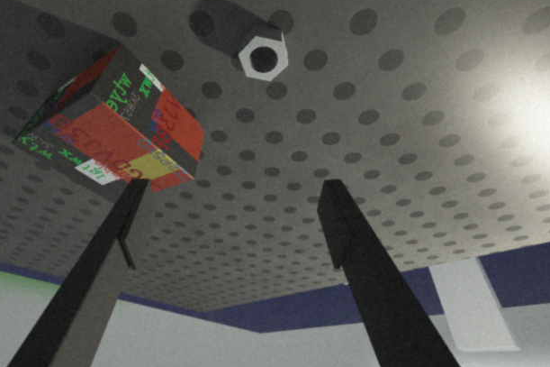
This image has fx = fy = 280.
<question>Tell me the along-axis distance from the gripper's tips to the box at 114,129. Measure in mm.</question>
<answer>52</answer>
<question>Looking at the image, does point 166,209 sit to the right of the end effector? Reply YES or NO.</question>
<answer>NO</answer>
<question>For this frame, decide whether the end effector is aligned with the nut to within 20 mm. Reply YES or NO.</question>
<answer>NO</answer>
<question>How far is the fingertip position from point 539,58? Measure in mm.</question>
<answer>196</answer>
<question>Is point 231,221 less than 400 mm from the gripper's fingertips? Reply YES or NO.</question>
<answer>YES</answer>
